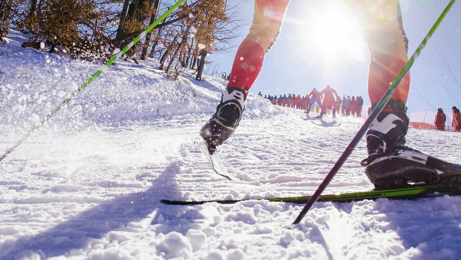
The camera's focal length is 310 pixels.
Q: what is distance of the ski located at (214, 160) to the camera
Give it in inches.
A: 40.9
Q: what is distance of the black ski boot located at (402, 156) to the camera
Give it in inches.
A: 30.9
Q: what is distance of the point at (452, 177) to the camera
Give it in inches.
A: 30.0
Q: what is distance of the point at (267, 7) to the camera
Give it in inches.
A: 44.7
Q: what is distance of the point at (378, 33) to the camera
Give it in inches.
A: 36.7
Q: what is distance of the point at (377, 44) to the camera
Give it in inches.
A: 36.8
